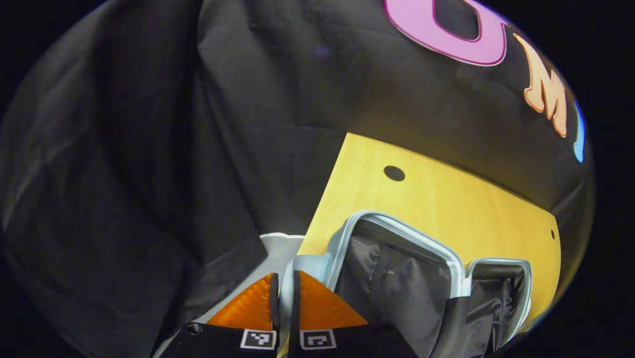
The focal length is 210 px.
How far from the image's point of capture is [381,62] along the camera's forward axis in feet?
1.30

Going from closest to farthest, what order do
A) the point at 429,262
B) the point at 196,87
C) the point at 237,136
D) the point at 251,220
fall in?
the point at 429,262, the point at 196,87, the point at 237,136, the point at 251,220

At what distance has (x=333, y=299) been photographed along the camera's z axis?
0.330ft

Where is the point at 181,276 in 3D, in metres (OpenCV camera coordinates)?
(-0.502, 0.416, 0.553)

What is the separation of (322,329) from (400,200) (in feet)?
1.36

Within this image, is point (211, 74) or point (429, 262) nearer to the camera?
point (429, 262)

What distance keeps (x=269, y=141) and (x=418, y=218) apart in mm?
507

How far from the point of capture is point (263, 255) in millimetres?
883

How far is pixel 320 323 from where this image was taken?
75 mm

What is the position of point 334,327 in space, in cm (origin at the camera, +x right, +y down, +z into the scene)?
(1.2, 7.8, 7.2)

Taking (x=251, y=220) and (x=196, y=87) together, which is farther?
(x=251, y=220)

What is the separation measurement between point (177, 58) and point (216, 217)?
24.22 inches

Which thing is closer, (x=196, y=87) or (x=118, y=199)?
(x=118, y=199)

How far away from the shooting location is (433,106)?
1.432 ft

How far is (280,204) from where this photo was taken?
86.6 cm

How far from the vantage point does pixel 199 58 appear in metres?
0.40

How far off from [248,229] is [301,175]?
1.180 feet

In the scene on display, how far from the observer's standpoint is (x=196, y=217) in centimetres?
59.1

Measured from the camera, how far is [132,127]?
11.97 inches

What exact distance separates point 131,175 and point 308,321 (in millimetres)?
527

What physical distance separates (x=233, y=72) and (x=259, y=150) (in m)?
0.31

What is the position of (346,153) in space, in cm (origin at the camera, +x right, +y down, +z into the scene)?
(7.9, -7.6, 53.8)

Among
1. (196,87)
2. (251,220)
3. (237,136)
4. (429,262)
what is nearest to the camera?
(429,262)
